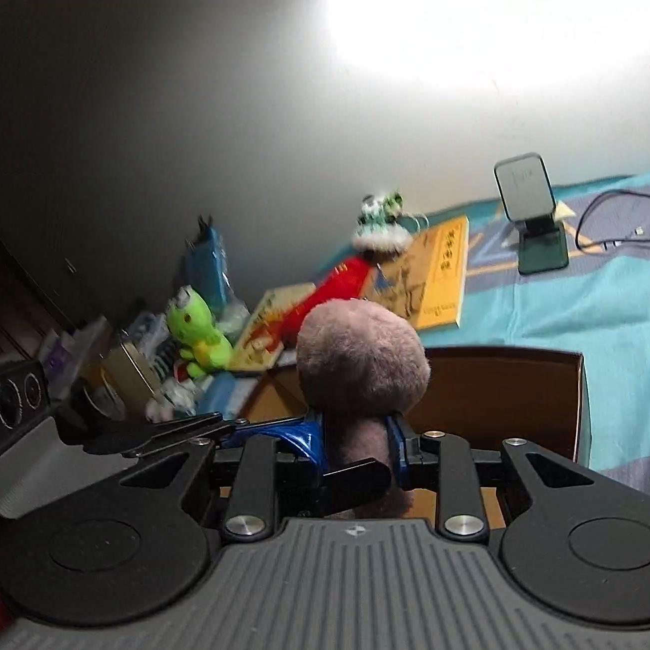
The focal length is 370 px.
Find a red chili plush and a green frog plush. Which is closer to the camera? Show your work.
Red chili plush: pixel (344, 282), depth ~ 59.9 cm
Green frog plush: pixel (208, 350), depth ~ 70.4 cm
Compare the depths: 59.9 < 70.4
Closer: red chili plush
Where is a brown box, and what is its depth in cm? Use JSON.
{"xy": [489, 396], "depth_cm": 27.8}
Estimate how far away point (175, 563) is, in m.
0.043
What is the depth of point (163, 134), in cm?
64.8
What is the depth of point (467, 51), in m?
0.391
